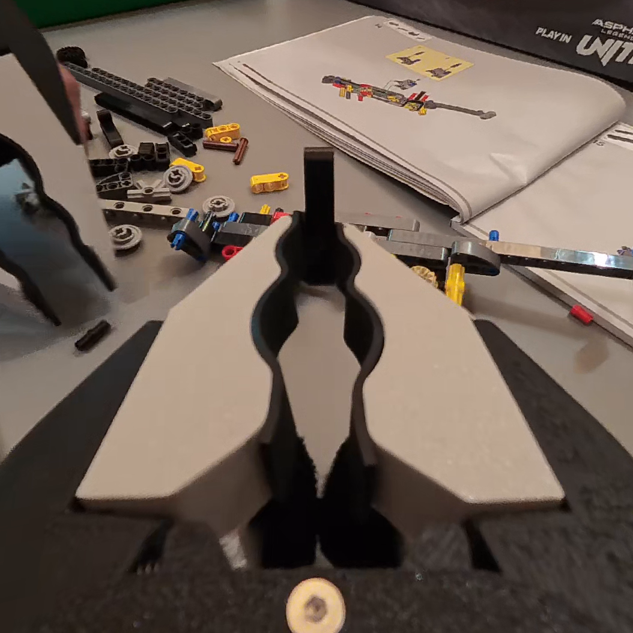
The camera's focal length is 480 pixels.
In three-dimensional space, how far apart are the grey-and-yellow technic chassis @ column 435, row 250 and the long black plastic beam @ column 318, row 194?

A string stretched from the grey-and-yellow technic chassis @ column 435, row 250 to the long black plastic beam @ column 318, row 194 would measure 12.0 cm.

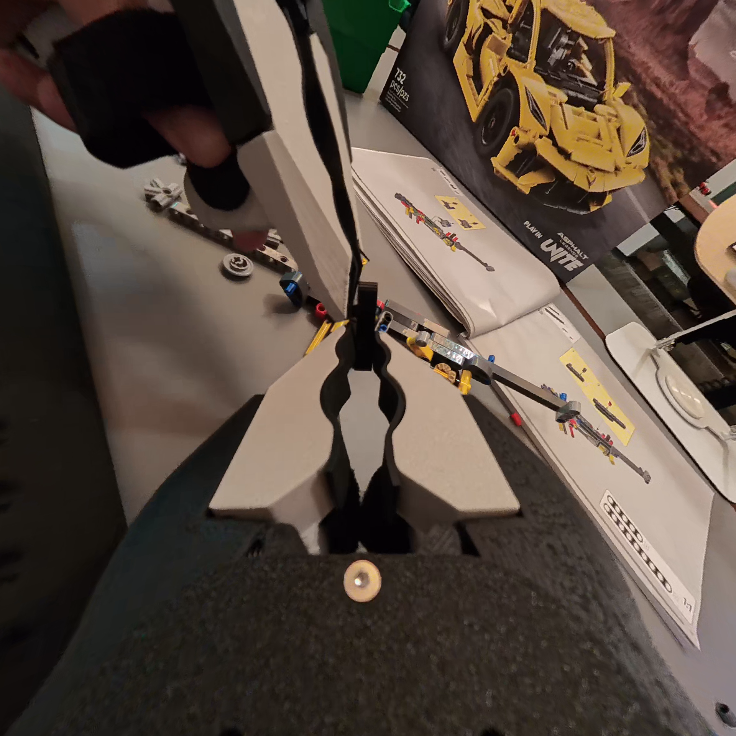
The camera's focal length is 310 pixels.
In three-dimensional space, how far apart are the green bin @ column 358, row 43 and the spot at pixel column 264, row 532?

A string stretched from the green bin @ column 358, row 43 to the spot at pixel column 264, row 532 would measure 53.8 cm.

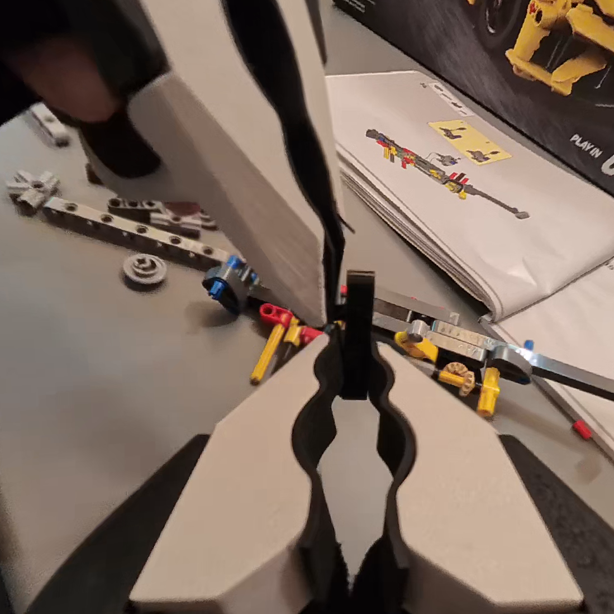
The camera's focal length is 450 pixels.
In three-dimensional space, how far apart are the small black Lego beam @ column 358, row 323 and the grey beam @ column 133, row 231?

A string stretched from the small black Lego beam @ column 358, row 323 to the grey beam @ column 133, row 231 would measure 15.0 cm.

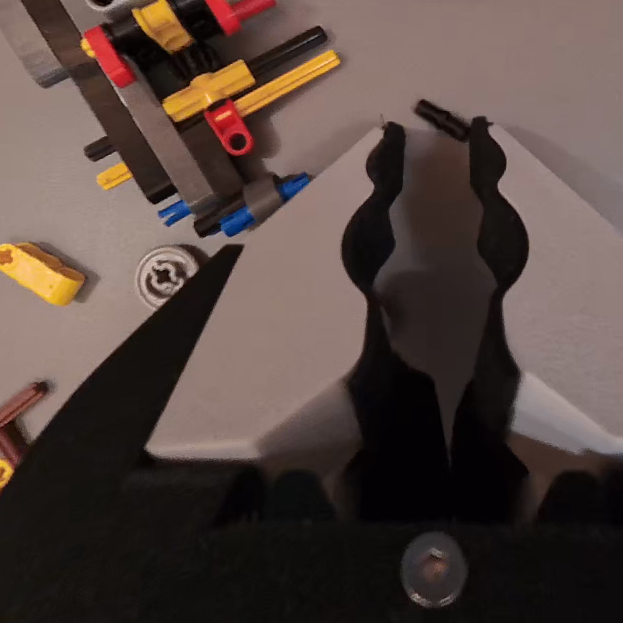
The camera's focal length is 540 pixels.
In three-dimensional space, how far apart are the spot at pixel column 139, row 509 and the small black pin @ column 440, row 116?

A string stretched from the spot at pixel column 139, row 509 to the small black pin @ column 440, row 116 would measure 11.2 cm.

